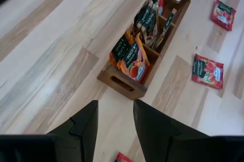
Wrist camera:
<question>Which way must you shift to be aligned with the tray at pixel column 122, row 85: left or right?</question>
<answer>right</answer>
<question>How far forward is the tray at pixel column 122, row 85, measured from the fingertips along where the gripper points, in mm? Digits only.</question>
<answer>130</answer>
